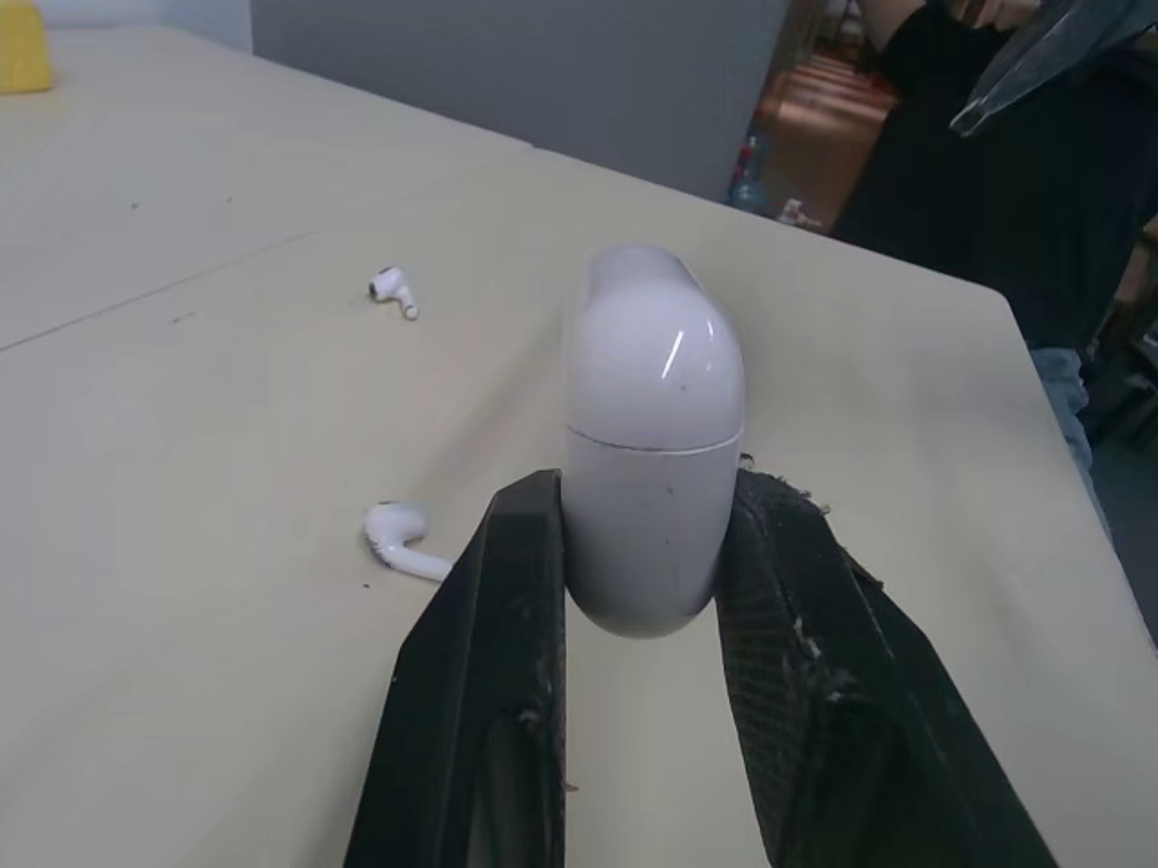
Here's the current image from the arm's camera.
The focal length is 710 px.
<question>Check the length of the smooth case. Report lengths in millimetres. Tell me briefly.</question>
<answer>Along its longest axis, the smooth case measures 45mm.</answer>
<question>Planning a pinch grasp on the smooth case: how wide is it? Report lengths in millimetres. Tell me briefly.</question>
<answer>The breadth of the smooth case is about 18mm.</answer>
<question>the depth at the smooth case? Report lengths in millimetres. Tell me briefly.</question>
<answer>From the lens, the smooth case is about 71mm away.</answer>
